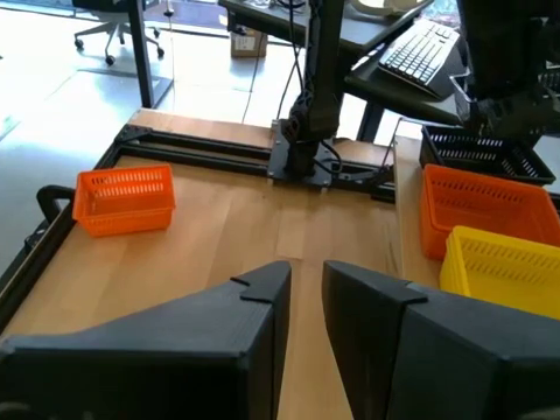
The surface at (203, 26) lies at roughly 344.3 cm from the camera.
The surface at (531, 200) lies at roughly 49.7 cm from the camera.
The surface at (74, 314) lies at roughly 52.3 cm from the camera.
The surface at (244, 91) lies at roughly 279.8 cm from the camera.
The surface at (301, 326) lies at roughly 55.3 cm from the camera.
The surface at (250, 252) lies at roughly 64.3 cm from the camera.
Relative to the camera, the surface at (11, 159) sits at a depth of 200.4 cm.
